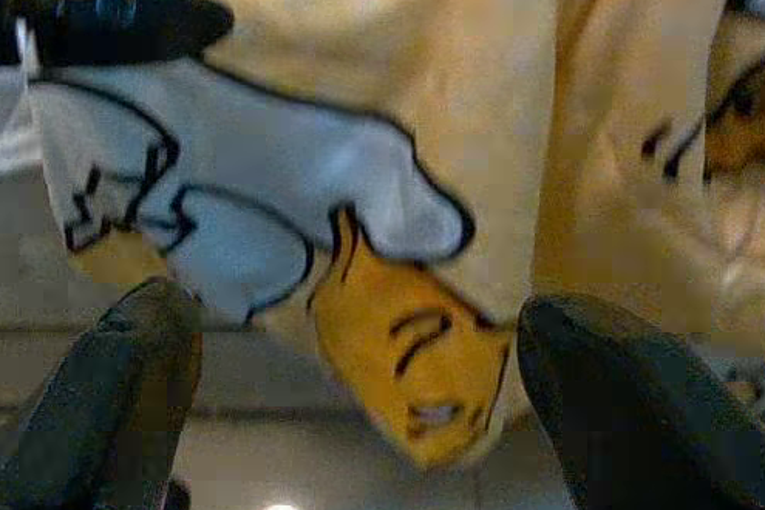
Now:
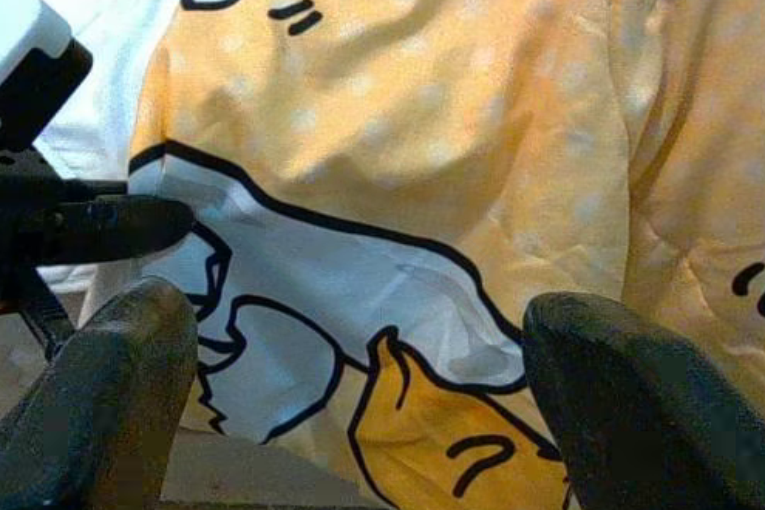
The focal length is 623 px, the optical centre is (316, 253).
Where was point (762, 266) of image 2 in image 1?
[670, 128]
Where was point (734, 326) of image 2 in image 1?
[641, 198]
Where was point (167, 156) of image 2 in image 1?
hidden
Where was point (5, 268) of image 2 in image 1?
moved
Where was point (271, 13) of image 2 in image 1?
out of view
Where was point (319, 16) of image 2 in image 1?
out of view
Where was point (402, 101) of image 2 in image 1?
out of view
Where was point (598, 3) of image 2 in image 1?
out of view
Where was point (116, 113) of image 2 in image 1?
out of view
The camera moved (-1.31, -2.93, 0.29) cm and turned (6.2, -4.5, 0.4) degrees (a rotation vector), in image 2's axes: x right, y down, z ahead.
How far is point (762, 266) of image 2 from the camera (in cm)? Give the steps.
Match in image 1: (670, 128)
Lens distortion: small
With the camera's turn undone = (670, 128) rotated by (-6.2, 4.5, -0.4) degrees = (731, 190)
Disparity in y = 190 - 266 = -76 px
Pixels from centre = 190 - 253 = -63 px
Depth = (focal length × move down - pixels from centre × move ahead) / disparity = (623 × (-2.93) - (-63) × 0.29) / (-76) = (-1825.39 - (-18.27)) / (-76) = -1807.12 / (-76) = 23.8 cm
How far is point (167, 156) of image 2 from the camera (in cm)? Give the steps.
Match in image 1: hidden, so can't triangulate
Estimated depth ≈ 26.9 cm
